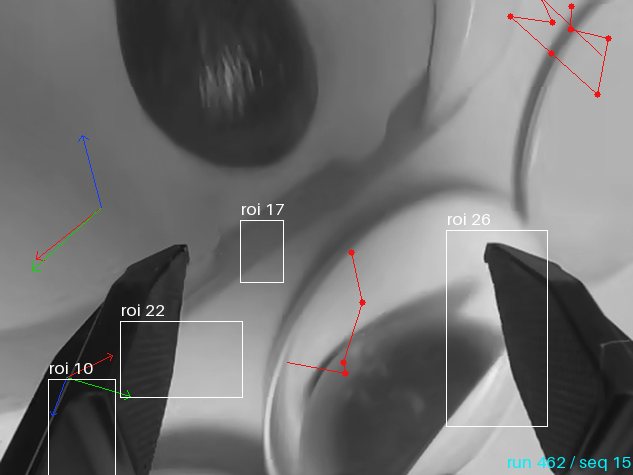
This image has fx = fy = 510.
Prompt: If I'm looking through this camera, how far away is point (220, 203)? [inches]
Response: Approximately 7.7 inches.

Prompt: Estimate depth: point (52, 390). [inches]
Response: About 3.0 inches from the camera.

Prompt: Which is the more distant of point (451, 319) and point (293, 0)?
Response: Point (451, 319) is further away.

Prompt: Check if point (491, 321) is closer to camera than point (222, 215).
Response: No

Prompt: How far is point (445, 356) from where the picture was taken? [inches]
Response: I'd say 9.1 inches.

